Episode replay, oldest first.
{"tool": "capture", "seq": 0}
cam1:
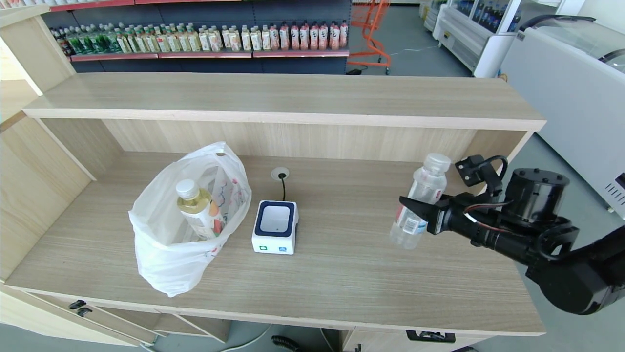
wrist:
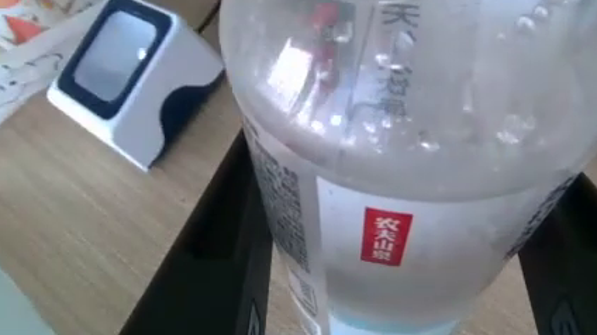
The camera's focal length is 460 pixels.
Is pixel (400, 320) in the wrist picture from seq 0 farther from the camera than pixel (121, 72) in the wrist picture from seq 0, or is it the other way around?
pixel (121, 72) in the wrist picture from seq 0
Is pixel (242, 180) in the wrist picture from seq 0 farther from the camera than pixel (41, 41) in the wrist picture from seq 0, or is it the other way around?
pixel (41, 41) in the wrist picture from seq 0
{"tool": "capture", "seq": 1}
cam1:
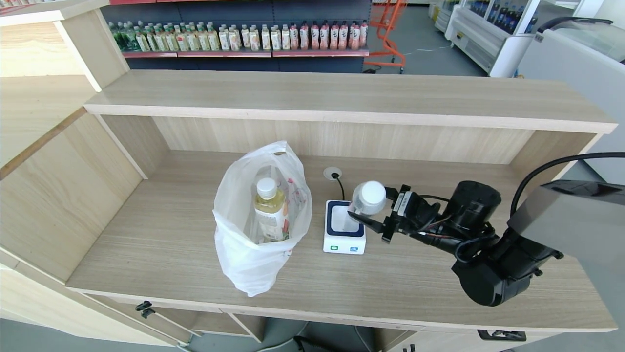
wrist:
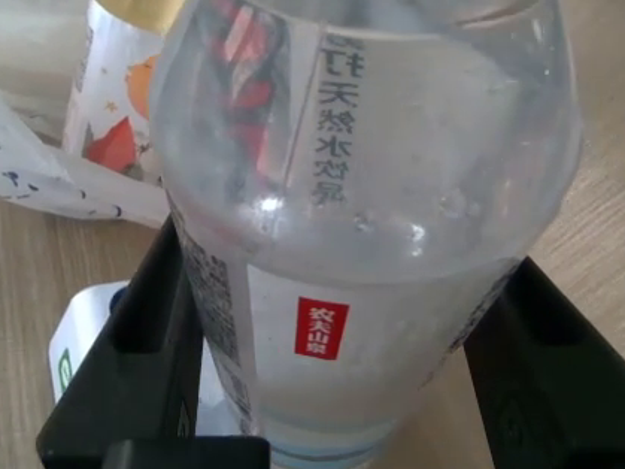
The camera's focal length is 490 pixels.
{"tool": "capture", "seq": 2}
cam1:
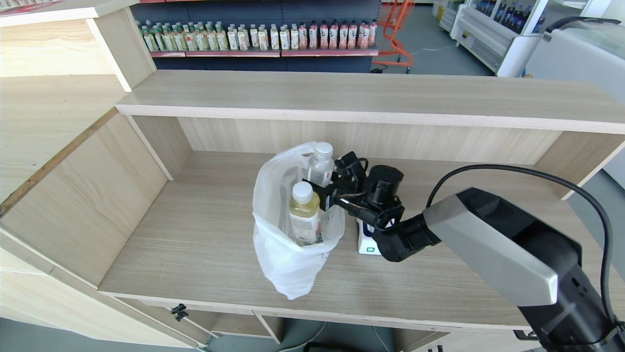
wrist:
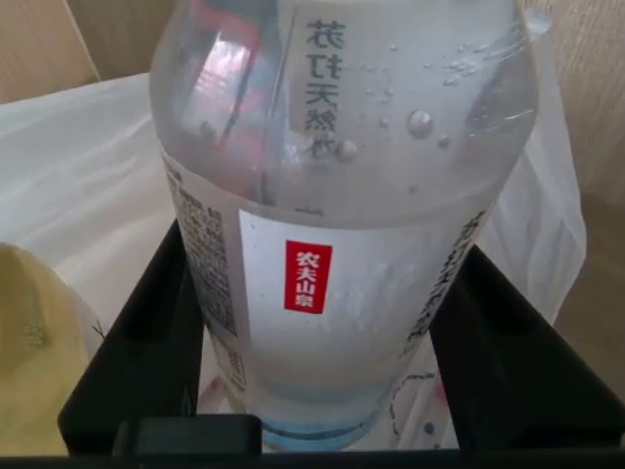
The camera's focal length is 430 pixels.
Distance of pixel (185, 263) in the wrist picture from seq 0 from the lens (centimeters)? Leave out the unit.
8
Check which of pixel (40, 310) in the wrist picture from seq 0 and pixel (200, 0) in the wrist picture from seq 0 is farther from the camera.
pixel (200, 0) in the wrist picture from seq 0
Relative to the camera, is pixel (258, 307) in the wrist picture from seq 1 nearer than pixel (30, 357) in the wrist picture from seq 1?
Yes.
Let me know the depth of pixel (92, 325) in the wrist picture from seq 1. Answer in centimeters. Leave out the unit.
20
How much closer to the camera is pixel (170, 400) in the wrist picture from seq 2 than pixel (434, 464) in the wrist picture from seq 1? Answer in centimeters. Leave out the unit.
25
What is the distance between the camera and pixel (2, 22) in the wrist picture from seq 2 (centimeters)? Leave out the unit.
39
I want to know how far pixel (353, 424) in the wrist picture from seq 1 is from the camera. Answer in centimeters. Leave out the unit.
10
